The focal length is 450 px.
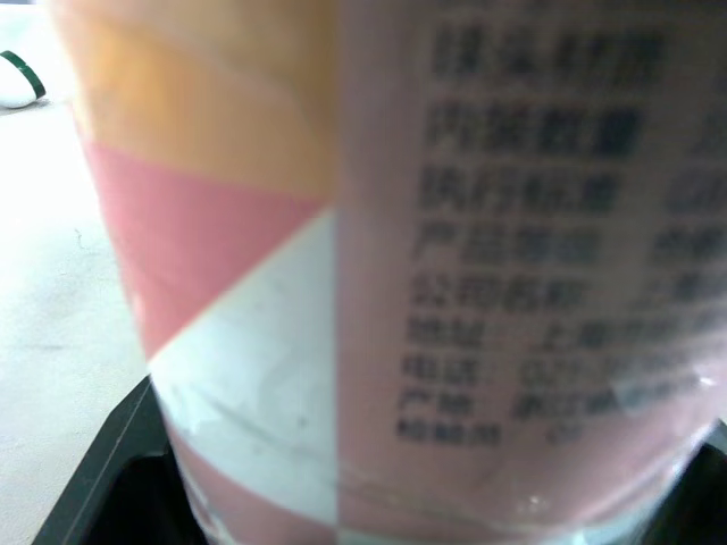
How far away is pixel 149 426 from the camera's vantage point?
0.187ft

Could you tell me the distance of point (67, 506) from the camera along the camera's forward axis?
0.167ft

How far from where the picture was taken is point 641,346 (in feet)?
0.160

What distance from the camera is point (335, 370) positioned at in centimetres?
4.7

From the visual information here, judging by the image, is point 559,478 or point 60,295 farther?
point 60,295

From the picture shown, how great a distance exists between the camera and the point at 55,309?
0.123m

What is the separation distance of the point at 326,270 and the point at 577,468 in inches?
1.50

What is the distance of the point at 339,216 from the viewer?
43mm

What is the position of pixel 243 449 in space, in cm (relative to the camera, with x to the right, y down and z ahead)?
(-1.4, 2.0, 5.2)

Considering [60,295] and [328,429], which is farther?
[60,295]

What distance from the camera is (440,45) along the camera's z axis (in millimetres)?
38

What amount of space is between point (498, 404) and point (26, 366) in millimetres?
113

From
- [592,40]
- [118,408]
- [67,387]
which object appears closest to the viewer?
[592,40]

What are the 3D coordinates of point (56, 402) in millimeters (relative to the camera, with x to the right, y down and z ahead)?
(-69, 29, 99)

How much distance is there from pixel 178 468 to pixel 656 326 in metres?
0.060

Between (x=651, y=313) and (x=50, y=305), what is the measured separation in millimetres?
141

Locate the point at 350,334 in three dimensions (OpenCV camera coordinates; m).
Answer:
(-0.001, 0.006, 0.046)

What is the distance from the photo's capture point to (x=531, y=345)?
4.6 cm

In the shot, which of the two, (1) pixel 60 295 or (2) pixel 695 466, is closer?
(2) pixel 695 466

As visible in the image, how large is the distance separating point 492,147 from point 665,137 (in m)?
0.016

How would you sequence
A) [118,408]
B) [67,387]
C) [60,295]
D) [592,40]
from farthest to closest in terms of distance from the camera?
[60,295] → [67,387] → [118,408] → [592,40]

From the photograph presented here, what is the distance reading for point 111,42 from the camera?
4.6cm

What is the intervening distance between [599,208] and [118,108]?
5.1 cm
